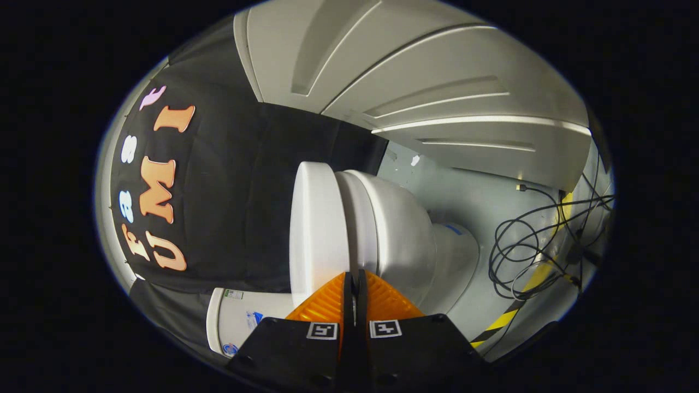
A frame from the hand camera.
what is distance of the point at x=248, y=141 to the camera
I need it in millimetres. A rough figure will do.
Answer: around 810 mm
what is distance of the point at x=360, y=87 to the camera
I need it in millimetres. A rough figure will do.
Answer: around 189 mm
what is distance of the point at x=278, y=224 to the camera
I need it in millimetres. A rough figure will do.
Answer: around 1100 mm
